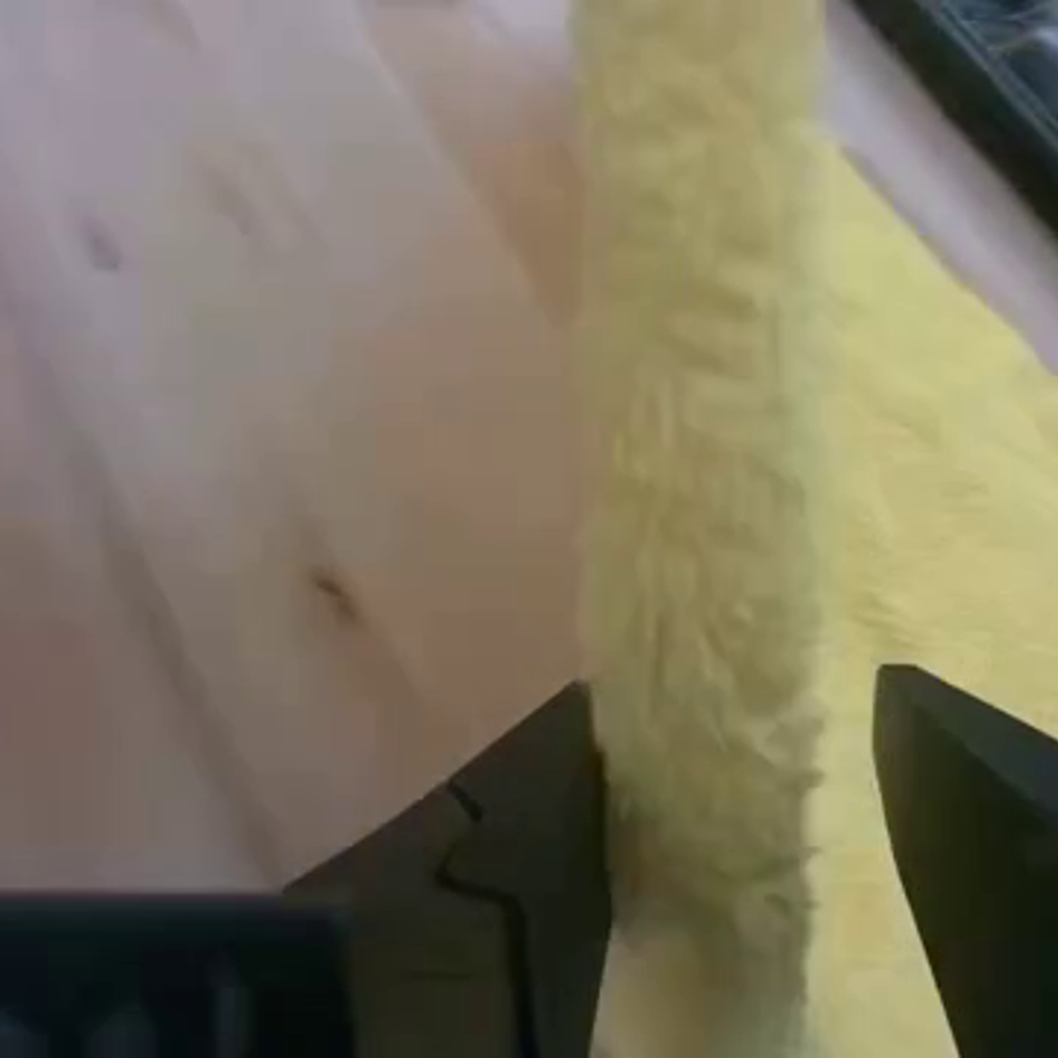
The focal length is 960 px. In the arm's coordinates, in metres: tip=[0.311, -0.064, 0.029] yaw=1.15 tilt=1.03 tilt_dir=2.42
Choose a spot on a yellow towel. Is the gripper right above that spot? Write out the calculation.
Yellow towel: at (871, 501)
Going straight down, the gripper lands at: (586, 819)
Gap right in the image ≈ 0.064 m
Gap up in the image ≈ 0.080 m
Image right, in the arm's axes = (cos(yaw), sin(yaw)) = (cos(1.15), sin(1.15)) = (0.408, 0.913)
Image up, in the arm's axes = (-sin(yaw), cos(yaw)) = (-0.913, 0.408)
Move = gap right × image right + gap up × image up = 0.064 × (0.408, 0.913) + 0.080 × (-0.913, 0.408) = (-0.047, 0.091) m
Goal = tip + move = (0.311, -0.064) + (-0.047, 0.091) = (0.264, 0.027) m
Length of the move = √((-0.047)² + 0.091²) = 0.102 m
Lined up (within 0.02 m)? 0.102 ≥ 0.02, so no
